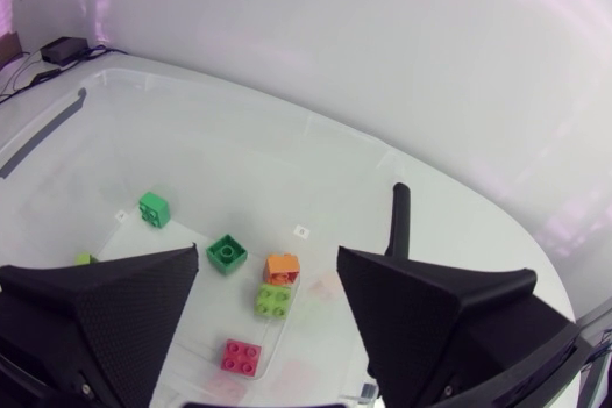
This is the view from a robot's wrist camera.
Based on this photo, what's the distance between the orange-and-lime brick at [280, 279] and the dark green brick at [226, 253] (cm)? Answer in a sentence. From the orange-and-lime brick at [280, 279] to the dark green brick at [226, 253] it is 6.5 centimeters.
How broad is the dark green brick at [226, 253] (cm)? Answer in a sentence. The physical width of the dark green brick at [226, 253] comes out to 3.6 centimeters.
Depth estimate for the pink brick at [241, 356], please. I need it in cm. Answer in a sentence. The pink brick at [241, 356] lies at roughly 20.0 centimeters from the camera.
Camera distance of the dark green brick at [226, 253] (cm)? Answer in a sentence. The distance between the camera and the dark green brick at [226, 253] comes out to 27.6 centimeters.
